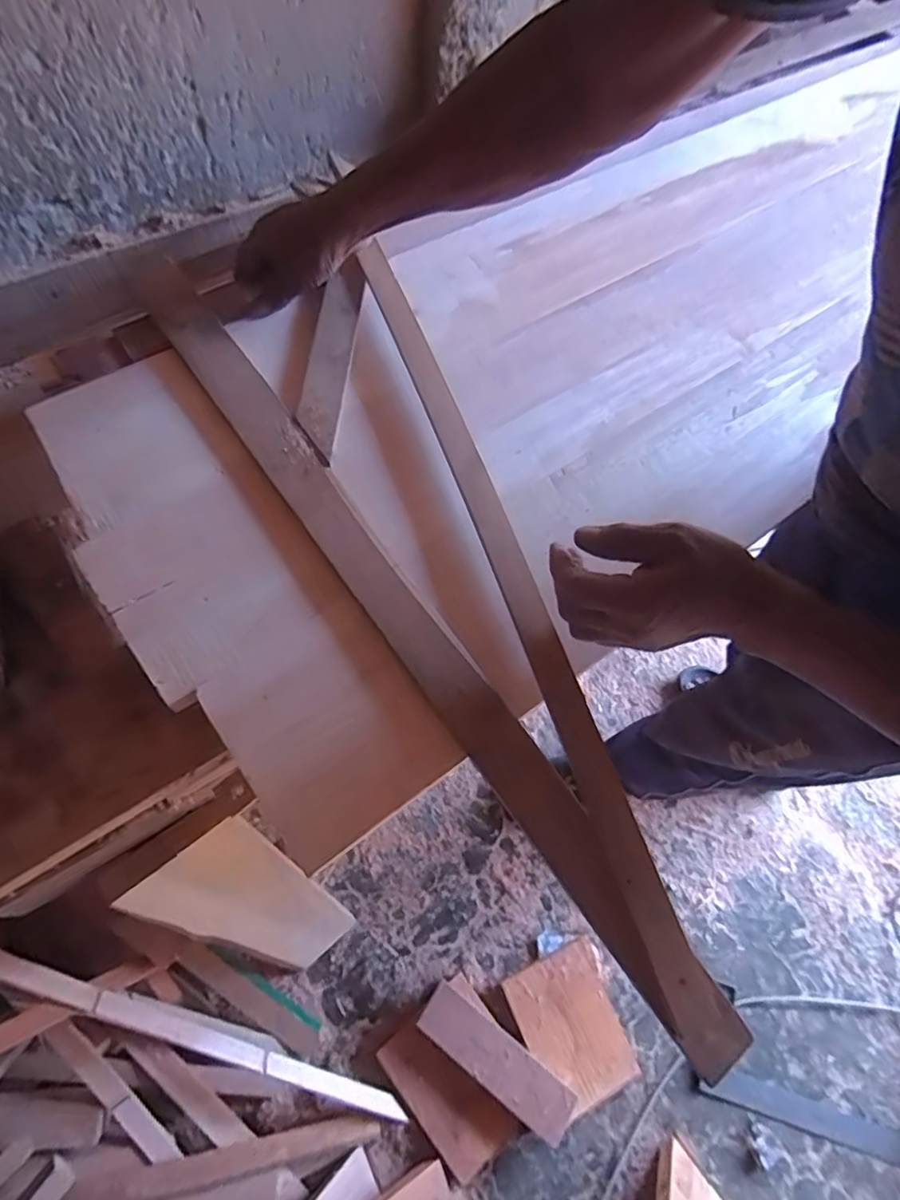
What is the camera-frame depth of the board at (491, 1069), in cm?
90.5
